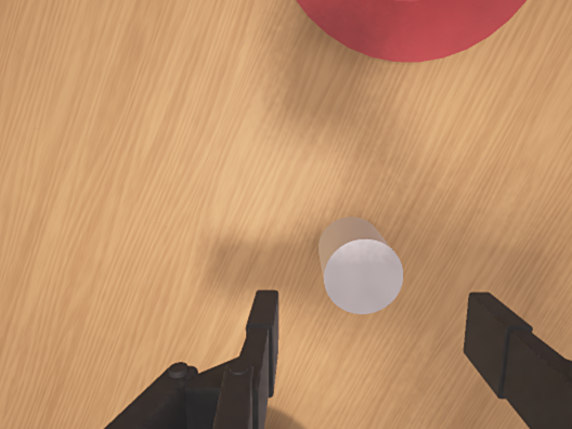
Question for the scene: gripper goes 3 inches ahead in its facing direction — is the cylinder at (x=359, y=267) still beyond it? No
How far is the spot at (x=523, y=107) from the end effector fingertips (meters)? 0.157 meters away.
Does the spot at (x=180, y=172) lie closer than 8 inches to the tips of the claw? Yes
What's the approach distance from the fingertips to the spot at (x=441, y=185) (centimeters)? 8.3 centimeters forward.
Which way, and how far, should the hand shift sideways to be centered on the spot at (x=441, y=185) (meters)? That's 0.055 meters right.
